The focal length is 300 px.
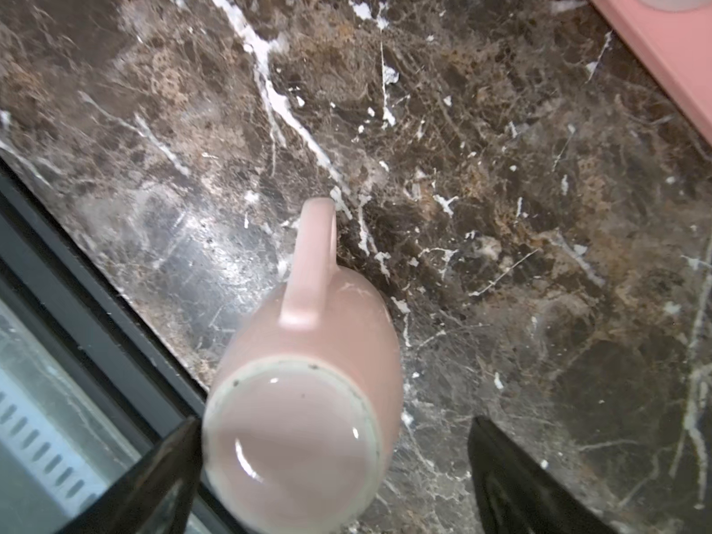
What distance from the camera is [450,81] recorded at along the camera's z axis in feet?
0.564

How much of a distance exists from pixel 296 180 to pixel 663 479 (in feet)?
0.912

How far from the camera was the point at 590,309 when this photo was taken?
0.185m

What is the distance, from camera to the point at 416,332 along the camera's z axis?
0.608 feet

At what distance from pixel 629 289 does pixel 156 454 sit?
0.781ft

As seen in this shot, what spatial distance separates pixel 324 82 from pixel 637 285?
0.211 meters

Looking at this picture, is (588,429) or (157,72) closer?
(157,72)

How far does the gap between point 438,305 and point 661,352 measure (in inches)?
5.14

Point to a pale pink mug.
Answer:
(301,416)

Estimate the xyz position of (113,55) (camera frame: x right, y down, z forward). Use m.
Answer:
(-0.146, -0.119, 0.169)

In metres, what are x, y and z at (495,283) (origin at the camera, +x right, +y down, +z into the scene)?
(0.081, 0.009, 0.183)

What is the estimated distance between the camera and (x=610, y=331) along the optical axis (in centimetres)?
18.6

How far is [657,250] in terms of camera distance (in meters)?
0.182

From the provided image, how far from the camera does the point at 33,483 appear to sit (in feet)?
0.621

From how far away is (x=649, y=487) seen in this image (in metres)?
0.195

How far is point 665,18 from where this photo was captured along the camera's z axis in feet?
0.549
